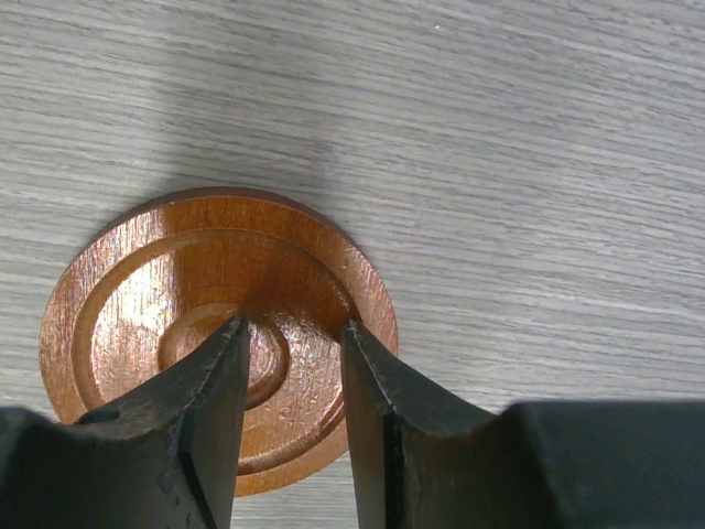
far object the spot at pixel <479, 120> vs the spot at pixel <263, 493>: the spot at pixel <263, 493>
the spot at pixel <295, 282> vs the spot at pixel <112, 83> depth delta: 2.5 cm
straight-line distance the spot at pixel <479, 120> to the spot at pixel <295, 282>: 7.1 cm
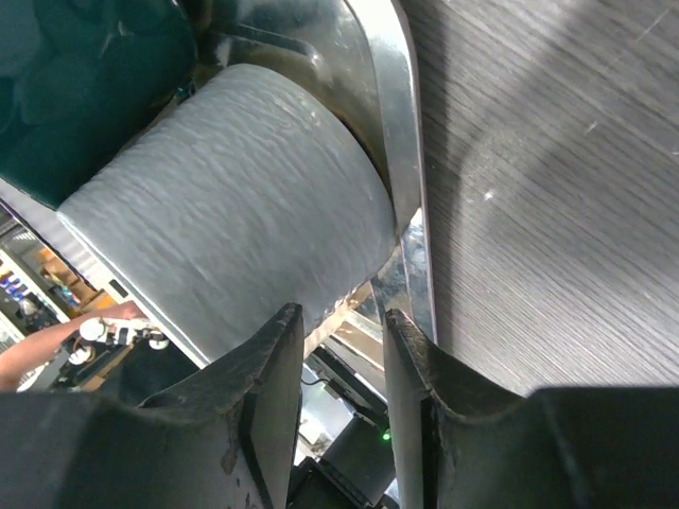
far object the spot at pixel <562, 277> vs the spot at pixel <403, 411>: the spot at pixel <562, 277>
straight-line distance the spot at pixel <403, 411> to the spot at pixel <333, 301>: 8.2 cm
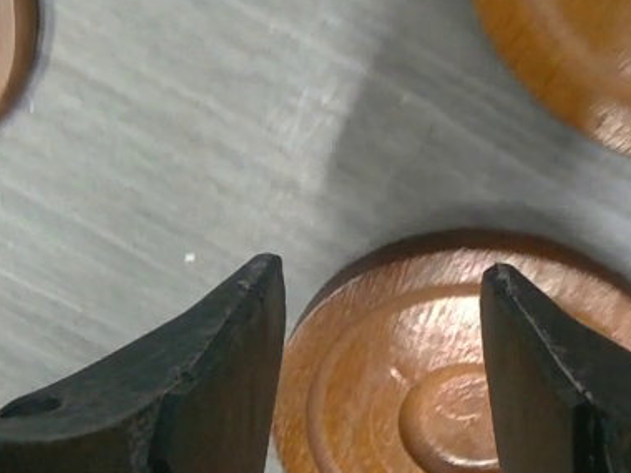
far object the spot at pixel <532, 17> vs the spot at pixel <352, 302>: the spot at pixel <352, 302>
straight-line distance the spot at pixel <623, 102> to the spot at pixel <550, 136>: 1.9 cm
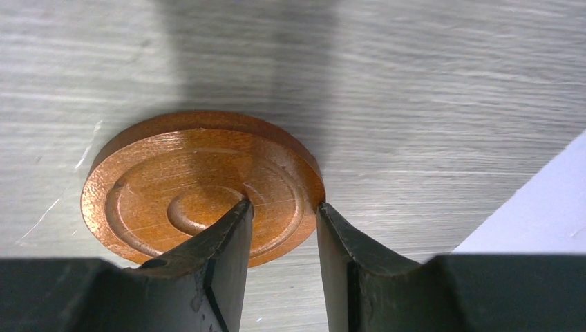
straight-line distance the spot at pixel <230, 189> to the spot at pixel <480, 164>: 13.6 cm
